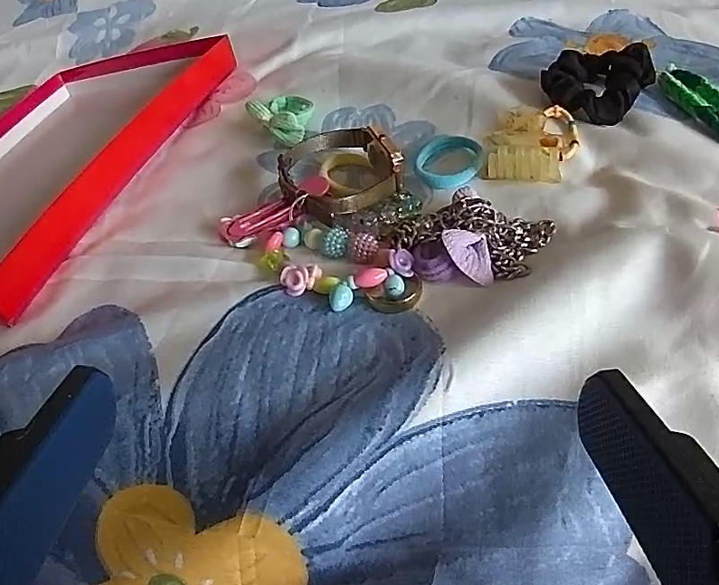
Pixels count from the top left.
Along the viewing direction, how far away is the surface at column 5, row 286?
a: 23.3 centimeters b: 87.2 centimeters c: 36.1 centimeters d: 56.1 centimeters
a: 23.3 centimeters
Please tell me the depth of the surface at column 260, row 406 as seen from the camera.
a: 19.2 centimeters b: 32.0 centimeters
a: 19.2 centimeters
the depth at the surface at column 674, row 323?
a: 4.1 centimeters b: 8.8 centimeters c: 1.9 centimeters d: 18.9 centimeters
d: 18.9 centimeters
